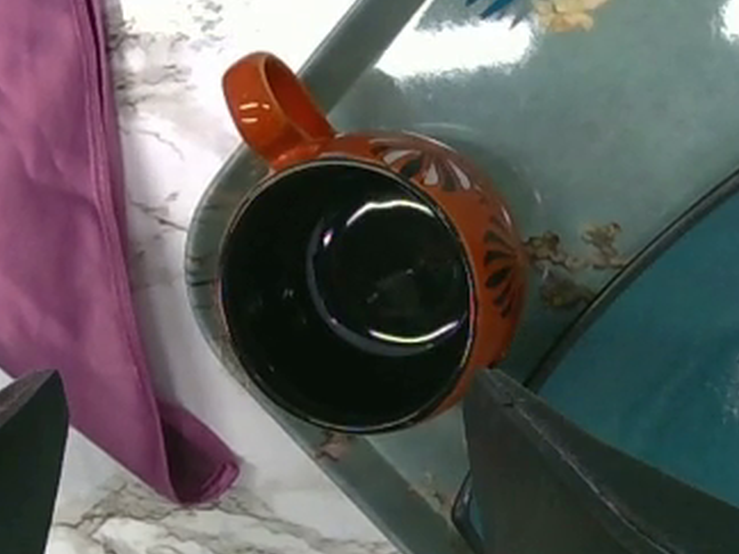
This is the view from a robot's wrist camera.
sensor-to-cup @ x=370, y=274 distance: 27.0 cm
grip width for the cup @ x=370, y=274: 7.8 cm
